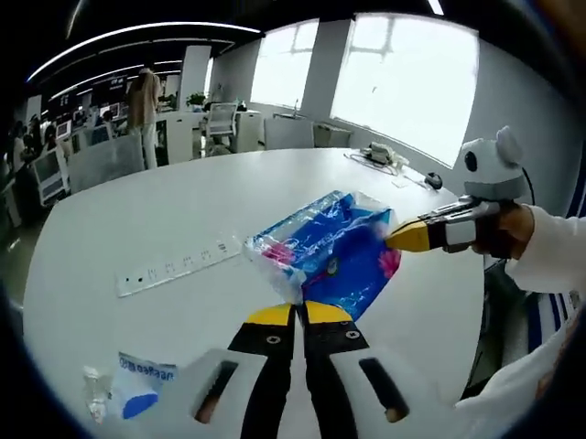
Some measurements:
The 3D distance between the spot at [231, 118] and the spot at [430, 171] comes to 2.94 m.
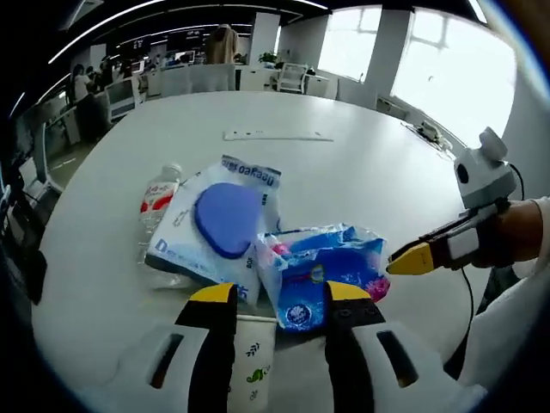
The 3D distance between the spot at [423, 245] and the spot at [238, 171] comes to 0.26 m.
